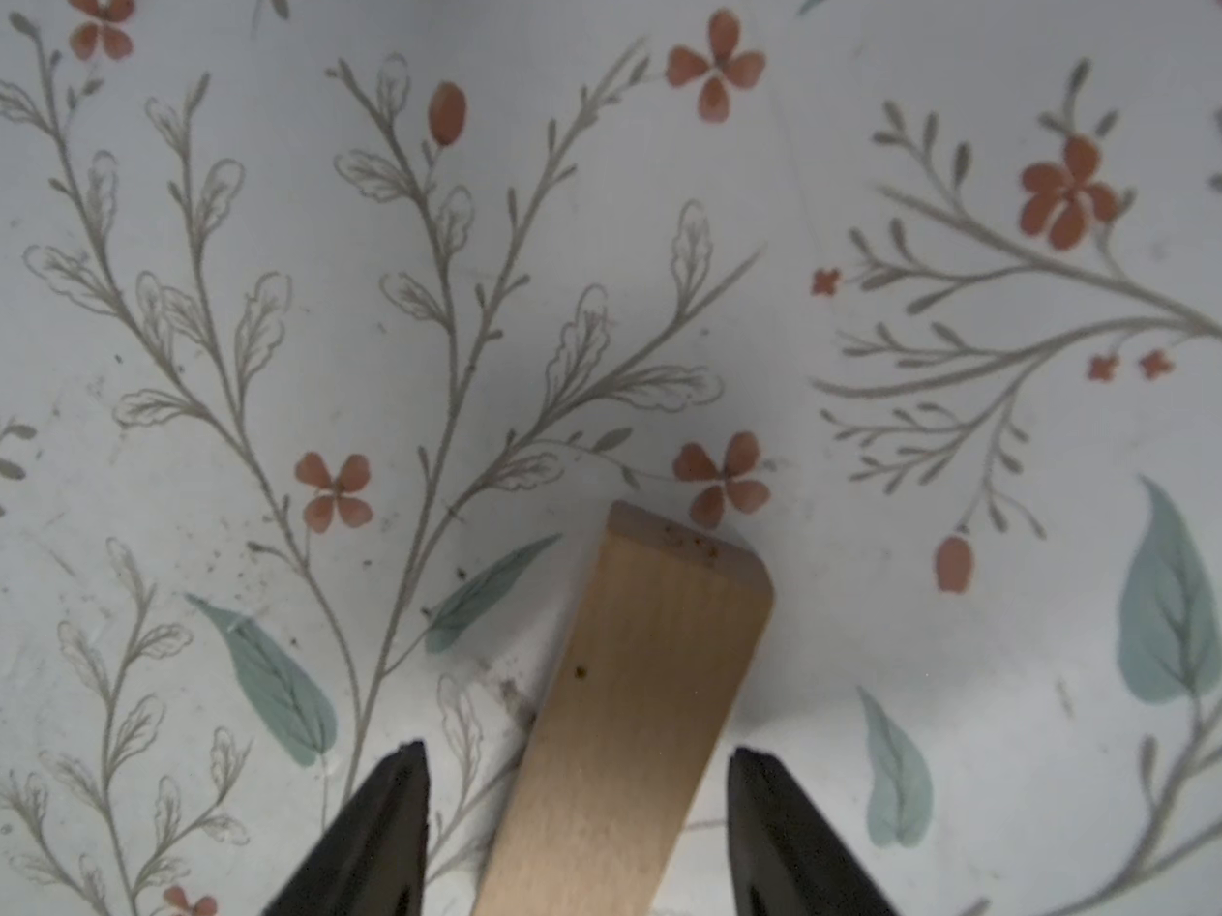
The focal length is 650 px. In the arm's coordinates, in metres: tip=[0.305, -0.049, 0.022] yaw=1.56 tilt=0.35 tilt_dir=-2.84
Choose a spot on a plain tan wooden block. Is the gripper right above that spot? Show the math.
Plain tan wooden block: at (681, 596)
Spot straight below the gripper: (591, 788)
Error right in the picture ~ 0.012 m
Error up in the picture ~ 0.029 m
Picture right, in the arm's axes = (cos(yaw), sin(yaw)) = (cos(1.56), sin(1.56)) = (0.011, 1.000)
Picture up, in the arm's axes = (-sin(yaw), cos(yaw)) = (-1.000, 0.011)
Move = error right * picture right + error up * picture up = 0.012 * (0.011, 1.000) + 0.029 * (-1.000, 0.011) = (-0.029, 0.012) m
Target = tip + move = (0.305, -0.049) + (-0.029, 0.012) = (0.276, -0.037) m
Length of the move = sqrt((-0.029)**2 + 0.012**2) = 0.031 m
Lined up (within 0.02 m)? 0.031 >= 0.02, so no
